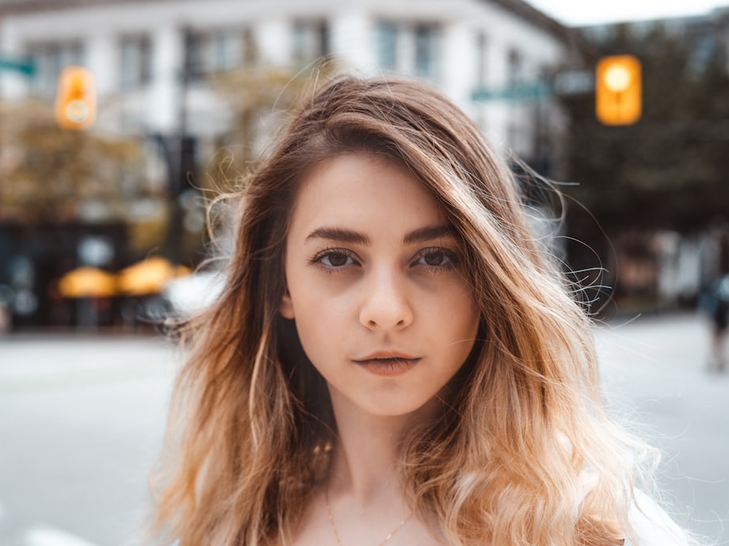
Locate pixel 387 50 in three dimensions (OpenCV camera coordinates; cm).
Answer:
(82, -785, 2455)

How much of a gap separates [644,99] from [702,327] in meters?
8.73

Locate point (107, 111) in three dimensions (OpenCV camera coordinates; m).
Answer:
(-9.66, -6.11, 26.43)

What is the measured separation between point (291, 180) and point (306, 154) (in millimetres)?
77

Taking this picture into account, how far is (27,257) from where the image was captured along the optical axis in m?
28.8

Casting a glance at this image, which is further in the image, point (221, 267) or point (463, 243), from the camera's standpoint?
point (221, 267)

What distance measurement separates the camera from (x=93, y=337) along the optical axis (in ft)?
79.5

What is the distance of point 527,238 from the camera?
149 centimetres

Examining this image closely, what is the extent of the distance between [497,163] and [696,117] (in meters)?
28.6

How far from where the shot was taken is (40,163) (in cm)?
2477

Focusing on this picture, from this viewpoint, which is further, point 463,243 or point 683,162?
point 683,162

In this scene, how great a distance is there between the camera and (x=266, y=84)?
74.2ft

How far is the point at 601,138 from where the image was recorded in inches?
1037

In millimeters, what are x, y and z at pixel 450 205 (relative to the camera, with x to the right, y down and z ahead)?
(169, -132, 1367)

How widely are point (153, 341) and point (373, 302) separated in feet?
71.8

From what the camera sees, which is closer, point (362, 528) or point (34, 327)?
point (362, 528)

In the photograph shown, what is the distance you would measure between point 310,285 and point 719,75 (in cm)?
3075

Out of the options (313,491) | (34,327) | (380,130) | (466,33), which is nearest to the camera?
(380,130)

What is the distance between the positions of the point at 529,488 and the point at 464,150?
0.69 m

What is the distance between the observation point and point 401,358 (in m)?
1.35

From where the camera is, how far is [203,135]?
85.7ft

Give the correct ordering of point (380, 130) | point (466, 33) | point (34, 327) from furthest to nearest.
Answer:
point (34, 327) > point (466, 33) > point (380, 130)

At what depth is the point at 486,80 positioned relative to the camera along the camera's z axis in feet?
80.4
